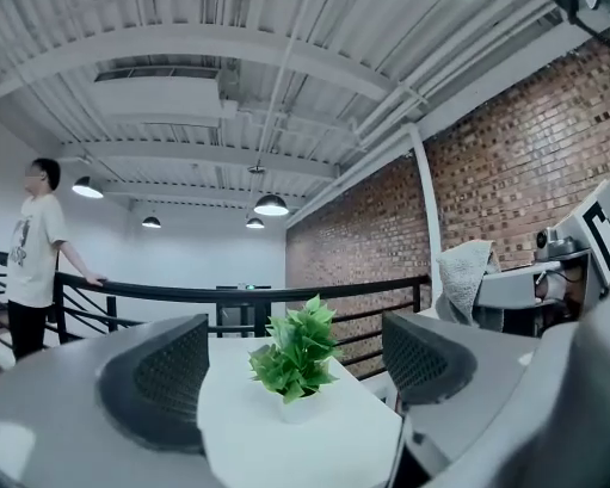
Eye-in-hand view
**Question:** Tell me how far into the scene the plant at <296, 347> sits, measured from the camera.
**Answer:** 377 mm

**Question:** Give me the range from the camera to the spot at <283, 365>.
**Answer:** 344 mm

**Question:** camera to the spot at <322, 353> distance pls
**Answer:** 363 mm

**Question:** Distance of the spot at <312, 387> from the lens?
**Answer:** 340 mm

